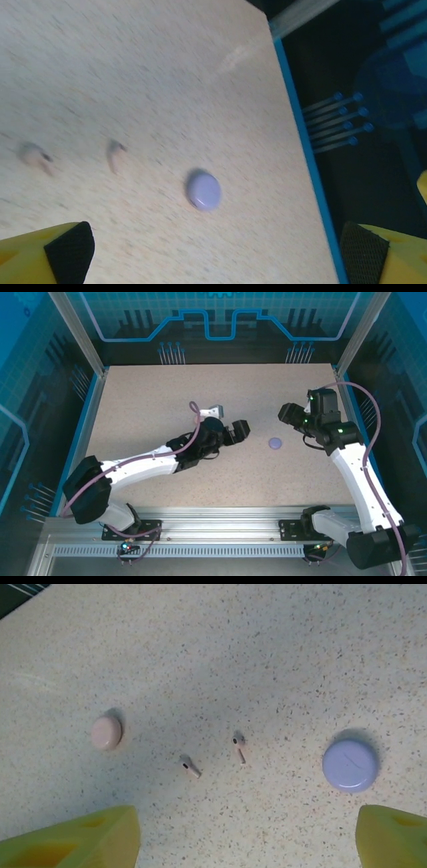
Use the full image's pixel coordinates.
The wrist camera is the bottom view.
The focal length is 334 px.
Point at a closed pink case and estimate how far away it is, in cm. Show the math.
Position in the image: (105, 733)
Opposite edges: (106, 716), (106, 750)
Size in pixels = 750 − 716 = 34 px
Physical size ≈ 4.6 cm
Distance = focal length × physical size / size in pixels = 334 × 4.6 / 34 = 45.2 cm
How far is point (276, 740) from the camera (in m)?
0.355
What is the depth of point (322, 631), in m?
0.356
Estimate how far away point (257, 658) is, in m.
0.388
